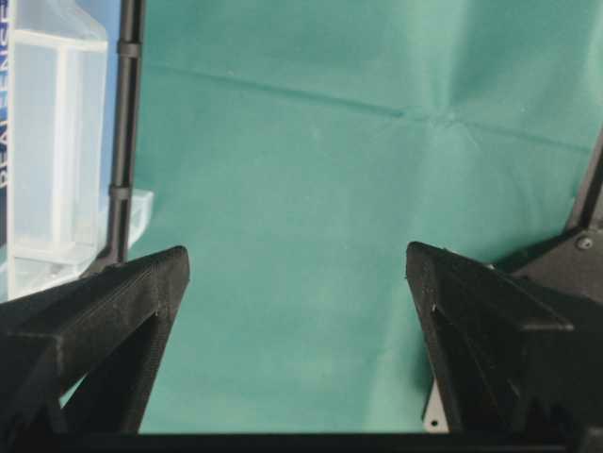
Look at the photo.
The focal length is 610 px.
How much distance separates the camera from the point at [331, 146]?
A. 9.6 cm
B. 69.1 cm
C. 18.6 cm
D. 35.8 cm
D
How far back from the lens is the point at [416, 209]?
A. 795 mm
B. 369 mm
B
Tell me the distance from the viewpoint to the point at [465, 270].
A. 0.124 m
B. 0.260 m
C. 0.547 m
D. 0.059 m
A
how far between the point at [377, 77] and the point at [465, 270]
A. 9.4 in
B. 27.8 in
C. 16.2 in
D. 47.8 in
A
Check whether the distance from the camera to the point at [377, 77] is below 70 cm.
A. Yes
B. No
A
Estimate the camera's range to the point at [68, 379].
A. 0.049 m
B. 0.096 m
B
